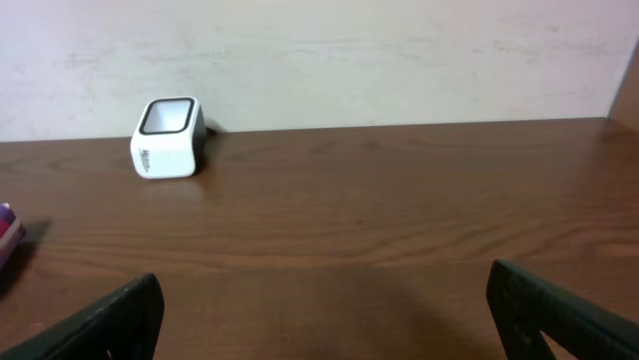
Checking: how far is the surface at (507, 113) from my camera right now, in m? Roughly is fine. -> 0.60 m
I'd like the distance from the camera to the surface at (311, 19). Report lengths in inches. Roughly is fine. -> 20 in
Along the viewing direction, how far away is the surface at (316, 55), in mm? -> 548 mm
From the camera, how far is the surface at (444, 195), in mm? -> 416 mm
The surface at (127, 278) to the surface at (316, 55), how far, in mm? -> 427 mm
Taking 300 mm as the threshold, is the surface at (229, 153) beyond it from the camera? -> yep
